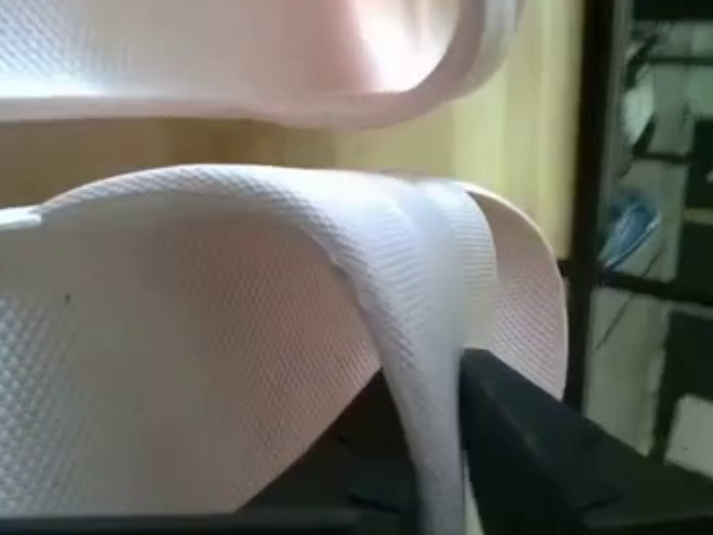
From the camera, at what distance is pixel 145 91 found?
13.0 cm

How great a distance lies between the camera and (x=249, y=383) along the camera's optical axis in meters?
0.143

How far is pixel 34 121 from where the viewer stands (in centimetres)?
11.8

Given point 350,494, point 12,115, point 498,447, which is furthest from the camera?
point 12,115

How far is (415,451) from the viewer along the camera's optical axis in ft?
0.244

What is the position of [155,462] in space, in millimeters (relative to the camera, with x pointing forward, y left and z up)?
(136, 42, -41)

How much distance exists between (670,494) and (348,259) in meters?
0.047

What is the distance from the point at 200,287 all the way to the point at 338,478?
0.079 meters

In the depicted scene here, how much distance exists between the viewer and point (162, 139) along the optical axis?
14.0 centimetres

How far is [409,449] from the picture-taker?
7.1 centimetres

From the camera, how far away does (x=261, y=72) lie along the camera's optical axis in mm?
152

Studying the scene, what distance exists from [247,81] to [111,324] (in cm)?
6.2

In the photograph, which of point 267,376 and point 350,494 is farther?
point 267,376

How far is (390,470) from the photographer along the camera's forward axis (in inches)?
2.54

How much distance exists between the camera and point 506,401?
8.2cm

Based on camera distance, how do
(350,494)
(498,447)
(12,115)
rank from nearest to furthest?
(350,494), (498,447), (12,115)

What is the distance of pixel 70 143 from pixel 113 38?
0.022 metres

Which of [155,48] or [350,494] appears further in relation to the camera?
[155,48]

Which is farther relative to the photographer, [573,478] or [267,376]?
[267,376]

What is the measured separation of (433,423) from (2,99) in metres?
0.089

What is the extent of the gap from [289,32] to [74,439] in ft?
0.335

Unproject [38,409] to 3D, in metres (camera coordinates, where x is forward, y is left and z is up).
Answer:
(0.123, 0.059, -0.026)

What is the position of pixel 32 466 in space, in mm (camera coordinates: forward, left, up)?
(122, 60, -37)
